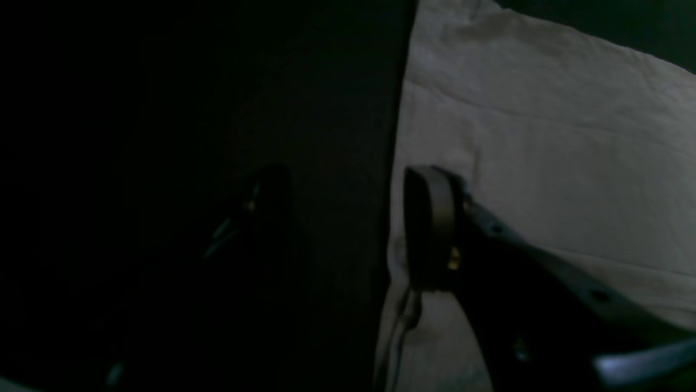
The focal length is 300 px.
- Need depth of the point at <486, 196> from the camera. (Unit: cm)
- Depth: 22.0 centimeters.
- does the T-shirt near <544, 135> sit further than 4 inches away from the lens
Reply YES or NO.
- YES
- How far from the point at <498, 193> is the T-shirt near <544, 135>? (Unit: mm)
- About 62 millimeters, straight-line.
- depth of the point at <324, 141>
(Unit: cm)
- The point at <324, 141> sits about 20.5 centimeters away.
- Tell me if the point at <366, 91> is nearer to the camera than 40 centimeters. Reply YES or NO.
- YES
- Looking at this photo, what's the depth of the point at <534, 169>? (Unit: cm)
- Roughly 22.8 centimeters from the viewpoint.
